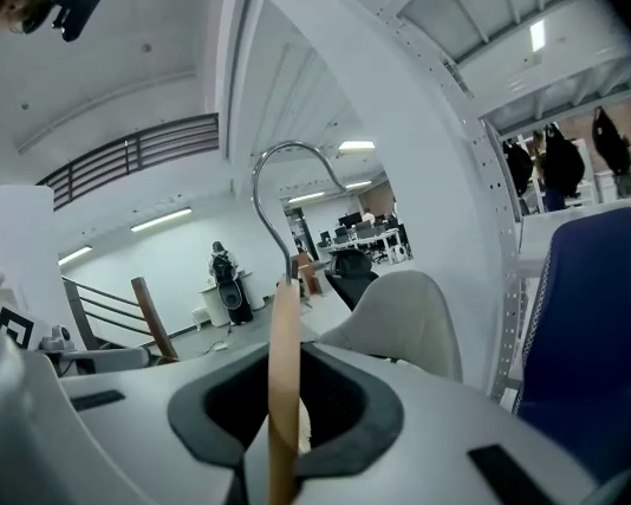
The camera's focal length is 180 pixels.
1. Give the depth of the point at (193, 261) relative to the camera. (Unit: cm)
317
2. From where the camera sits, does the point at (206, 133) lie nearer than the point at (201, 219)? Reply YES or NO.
YES
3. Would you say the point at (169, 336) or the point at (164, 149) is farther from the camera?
point at (169, 336)
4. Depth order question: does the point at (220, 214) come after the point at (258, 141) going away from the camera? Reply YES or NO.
YES
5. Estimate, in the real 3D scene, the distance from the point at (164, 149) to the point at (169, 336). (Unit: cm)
356
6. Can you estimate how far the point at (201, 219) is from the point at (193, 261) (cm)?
93
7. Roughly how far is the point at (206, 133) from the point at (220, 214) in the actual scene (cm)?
168
